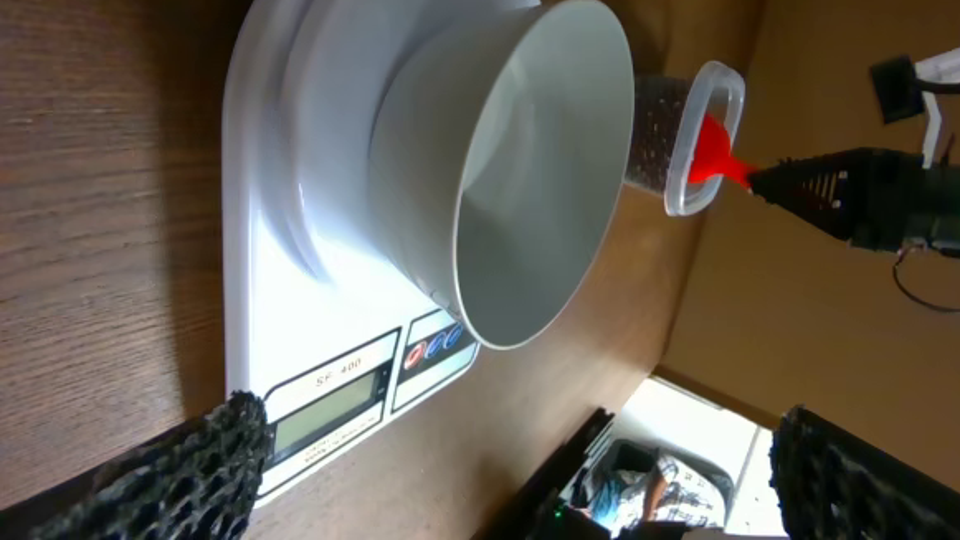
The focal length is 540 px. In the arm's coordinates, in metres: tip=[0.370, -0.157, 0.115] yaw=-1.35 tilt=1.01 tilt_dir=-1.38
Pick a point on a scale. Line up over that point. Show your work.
Scale: at (342, 347)
Where the gripper would land: (147, 244)
Gap right in the image ≈ 0.046 m
Gap up in the image ≈ -0.060 m
Image right, in the arm's axes = (cos(yaw), sin(yaw)) = (cos(-1.35), sin(-1.35)) = (0.219, -0.976)
Image up, in the arm's axes = (-sin(yaw), cos(yaw)) = (0.976, 0.219)
Move = gap right · image right + gap up · image up = 0.046 · (0.219, -0.976) + (-0.060) · (0.976, 0.219) = (-0.048, -0.058) m
Target = tip + move = (0.370, -0.157) + (-0.048, -0.058) = (0.322, -0.215) m
Length of the move = √((-0.048)² + (-0.058)²) = 0.075 m
Lined up already (within 0.02 m)? 0.075 ≥ 0.02, so no
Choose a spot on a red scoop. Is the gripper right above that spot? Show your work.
Red scoop: at (714, 162)
Where the gripper would land: (147, 244)
Gap right in the image ≈ 0.377 m
Gap up in the image ≈ -0.066 m (measured in the arm's xy plane; from this camera angle, the point appears above the landing spot)
Image right, in the arm's axes = (cos(yaw), sin(yaw)) = (cos(-1.35), sin(-1.35)) = (0.219, -0.976)
Image up, in the arm's axes = (-sin(yaw), cos(yaw)) = (0.976, 0.219)
Move = gap right · image right + gap up · image up = 0.377 · (0.219, -0.976) + (-0.066) · (0.976, 0.219) = (0.018, -0.382) m
Target = tip + move = (0.370, -0.157) + (0.018, -0.382) = (0.388, -0.539) m
Length of the move = √(0.018² + (-0.382)²) = 0.382 m
Lined up (within 0.02 m)? 0.382 ≥ 0.02, so no
